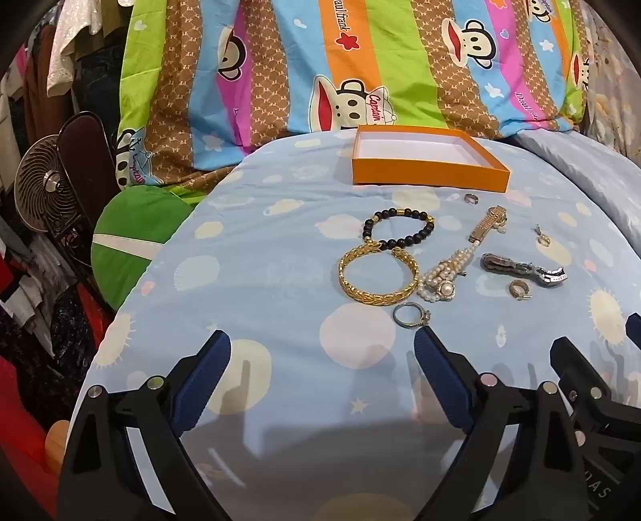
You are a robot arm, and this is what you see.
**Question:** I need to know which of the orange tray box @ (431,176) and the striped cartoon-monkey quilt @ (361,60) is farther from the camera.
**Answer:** the striped cartoon-monkey quilt

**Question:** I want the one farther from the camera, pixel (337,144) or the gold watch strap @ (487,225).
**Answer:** pixel (337,144)

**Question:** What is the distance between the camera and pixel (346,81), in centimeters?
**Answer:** 49.3cm

